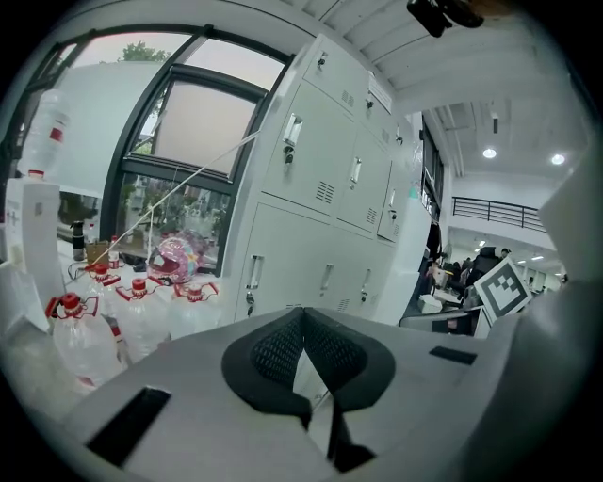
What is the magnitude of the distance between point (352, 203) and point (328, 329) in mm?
567

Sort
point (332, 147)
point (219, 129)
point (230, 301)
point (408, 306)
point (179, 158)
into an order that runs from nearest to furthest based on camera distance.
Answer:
point (230, 301) → point (332, 147) → point (179, 158) → point (219, 129) → point (408, 306)

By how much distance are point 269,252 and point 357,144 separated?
22.55 inches

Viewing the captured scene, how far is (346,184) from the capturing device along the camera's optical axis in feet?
1.74

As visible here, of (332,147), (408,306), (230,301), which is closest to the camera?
(230,301)

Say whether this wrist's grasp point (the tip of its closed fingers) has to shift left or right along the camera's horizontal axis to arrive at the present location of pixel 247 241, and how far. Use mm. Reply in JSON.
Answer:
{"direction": "left", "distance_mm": 165}

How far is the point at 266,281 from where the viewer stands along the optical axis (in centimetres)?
44.5

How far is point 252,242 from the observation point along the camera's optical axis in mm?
399

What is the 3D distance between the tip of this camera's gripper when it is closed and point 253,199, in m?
0.35

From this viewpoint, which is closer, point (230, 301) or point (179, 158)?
point (230, 301)

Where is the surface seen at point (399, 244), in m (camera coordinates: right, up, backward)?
(0.671, -0.030, -0.869)

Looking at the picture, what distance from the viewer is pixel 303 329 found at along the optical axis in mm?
98

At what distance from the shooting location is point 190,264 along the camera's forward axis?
749 mm

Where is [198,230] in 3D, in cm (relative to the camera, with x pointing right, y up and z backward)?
(-77.6, 7.3, -92.4)

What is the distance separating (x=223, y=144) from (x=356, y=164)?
100.3 cm

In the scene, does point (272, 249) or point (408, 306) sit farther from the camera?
point (408, 306)

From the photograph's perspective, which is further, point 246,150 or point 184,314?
point 246,150

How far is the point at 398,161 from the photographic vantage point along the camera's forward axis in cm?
70.0

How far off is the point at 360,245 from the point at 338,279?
0.19 m

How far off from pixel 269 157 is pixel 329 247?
1.238 feet

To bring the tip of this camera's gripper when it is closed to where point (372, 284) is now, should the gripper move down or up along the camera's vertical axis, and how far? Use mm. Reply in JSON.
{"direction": "down", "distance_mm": 217}

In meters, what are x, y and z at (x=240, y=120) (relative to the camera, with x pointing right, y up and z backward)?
(-0.503, 0.982, -0.909)

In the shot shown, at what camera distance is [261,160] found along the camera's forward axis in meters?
0.36

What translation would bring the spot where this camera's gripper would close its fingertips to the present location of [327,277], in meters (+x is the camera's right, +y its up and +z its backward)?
(0.099, -0.103, -0.466)

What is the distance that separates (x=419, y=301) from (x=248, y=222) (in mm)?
2248

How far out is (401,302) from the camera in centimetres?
101.2

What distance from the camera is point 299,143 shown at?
0.40 metres
